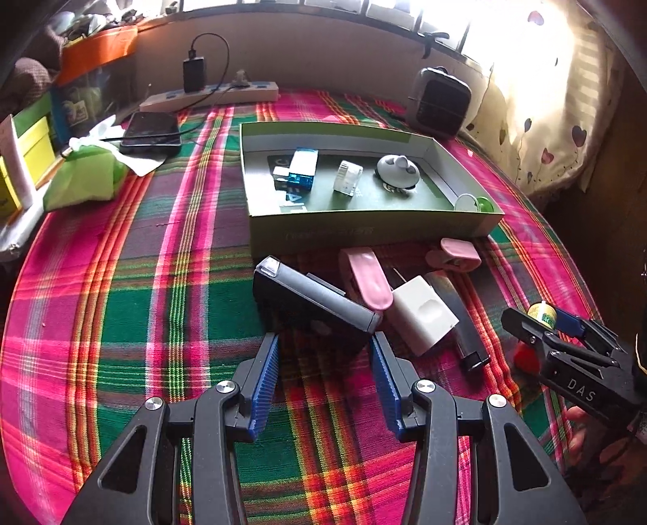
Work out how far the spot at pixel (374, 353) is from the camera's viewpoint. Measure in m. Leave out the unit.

0.106

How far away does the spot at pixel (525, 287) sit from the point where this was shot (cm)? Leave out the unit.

19.4

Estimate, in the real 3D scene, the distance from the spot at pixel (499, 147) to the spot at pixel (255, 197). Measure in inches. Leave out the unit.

26.9

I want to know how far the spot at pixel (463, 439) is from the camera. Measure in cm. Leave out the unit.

10.7

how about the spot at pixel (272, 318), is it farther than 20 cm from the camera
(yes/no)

no

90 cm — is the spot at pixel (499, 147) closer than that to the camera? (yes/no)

yes

